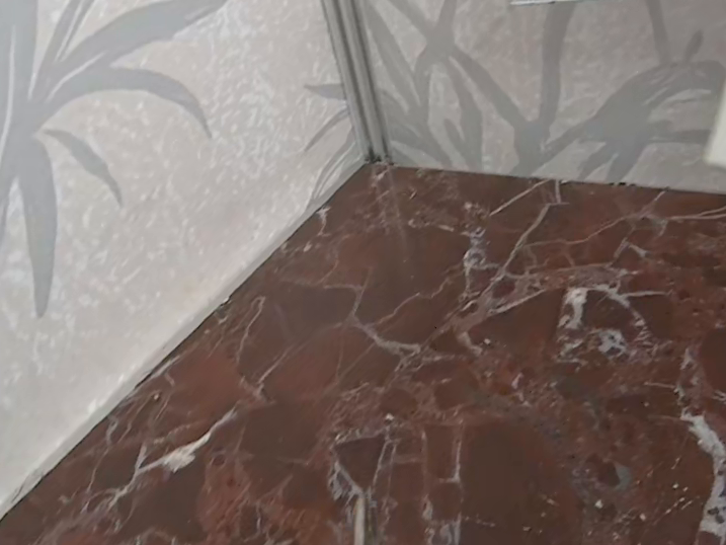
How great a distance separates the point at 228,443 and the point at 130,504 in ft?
0.26

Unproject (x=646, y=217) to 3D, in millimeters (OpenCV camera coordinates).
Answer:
(266, -50, 640)

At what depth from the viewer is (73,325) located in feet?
2.00

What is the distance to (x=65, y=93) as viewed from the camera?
22.47 inches

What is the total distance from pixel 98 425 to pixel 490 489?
13.31 inches

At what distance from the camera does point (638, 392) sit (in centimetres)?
48.5

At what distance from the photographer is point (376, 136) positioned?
908mm

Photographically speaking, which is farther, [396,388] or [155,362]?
[155,362]

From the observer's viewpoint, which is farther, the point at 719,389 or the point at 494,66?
the point at 494,66

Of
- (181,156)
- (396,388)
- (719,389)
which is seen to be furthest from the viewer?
(181,156)

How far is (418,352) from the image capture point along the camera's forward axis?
1.877 ft

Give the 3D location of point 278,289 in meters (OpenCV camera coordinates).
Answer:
(-0.086, 0.014, 0.692)

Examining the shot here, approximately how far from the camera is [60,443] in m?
0.60

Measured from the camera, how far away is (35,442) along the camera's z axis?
59.4 cm

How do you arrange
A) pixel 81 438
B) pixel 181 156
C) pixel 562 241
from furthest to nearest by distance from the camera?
1. pixel 181 156
2. pixel 562 241
3. pixel 81 438

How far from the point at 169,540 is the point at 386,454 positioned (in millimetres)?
159

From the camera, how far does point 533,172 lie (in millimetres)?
834

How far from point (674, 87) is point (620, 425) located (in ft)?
1.25

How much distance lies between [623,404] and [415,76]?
1.627ft

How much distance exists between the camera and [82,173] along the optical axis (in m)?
0.59

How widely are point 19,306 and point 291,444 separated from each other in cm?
25.3

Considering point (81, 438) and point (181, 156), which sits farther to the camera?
point (181, 156)

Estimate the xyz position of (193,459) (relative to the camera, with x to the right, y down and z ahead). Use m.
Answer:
(-0.131, 0.132, 0.536)
